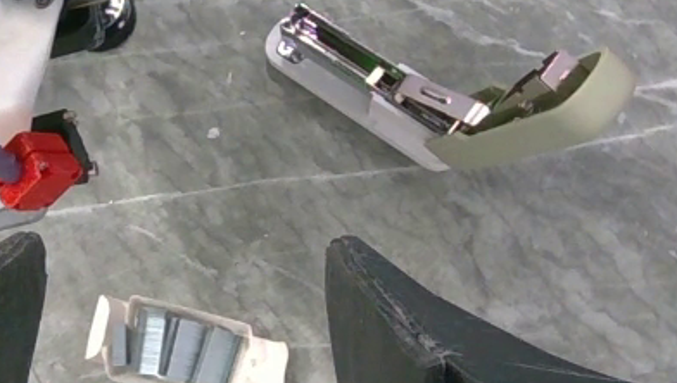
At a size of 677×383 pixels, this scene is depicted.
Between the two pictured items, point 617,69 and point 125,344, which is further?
point 125,344

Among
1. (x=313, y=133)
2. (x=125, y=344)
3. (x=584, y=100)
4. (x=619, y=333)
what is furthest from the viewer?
(x=313, y=133)

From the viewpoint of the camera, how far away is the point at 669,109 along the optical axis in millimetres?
361

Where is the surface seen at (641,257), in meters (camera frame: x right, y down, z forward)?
(0.125, 0.027, 0.341)

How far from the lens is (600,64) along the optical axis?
240 millimetres

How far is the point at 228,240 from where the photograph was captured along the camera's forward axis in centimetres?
33.9

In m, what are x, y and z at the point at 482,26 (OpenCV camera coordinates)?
(0.067, -0.079, 0.371)

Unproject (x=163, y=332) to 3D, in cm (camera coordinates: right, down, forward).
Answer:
(-7.5, 6.0, 31.5)

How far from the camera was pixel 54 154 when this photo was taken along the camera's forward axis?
0.655 feet

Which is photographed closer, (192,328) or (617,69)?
(617,69)

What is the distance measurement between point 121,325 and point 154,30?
150 mm

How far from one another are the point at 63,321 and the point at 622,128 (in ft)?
0.871

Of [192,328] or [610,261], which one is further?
[610,261]

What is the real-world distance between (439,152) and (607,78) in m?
0.099

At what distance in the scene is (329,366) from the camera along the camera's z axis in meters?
0.325

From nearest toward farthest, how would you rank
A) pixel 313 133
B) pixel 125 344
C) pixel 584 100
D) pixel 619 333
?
1. pixel 584 100
2. pixel 125 344
3. pixel 619 333
4. pixel 313 133

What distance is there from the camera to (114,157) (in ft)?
1.144

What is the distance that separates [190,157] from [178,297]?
6.6 cm

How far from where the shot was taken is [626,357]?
1.081 ft

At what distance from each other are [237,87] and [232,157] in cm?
3.6

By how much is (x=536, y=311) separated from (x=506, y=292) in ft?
0.045

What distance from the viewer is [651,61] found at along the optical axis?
14.46 inches

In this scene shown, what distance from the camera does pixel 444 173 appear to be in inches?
13.80
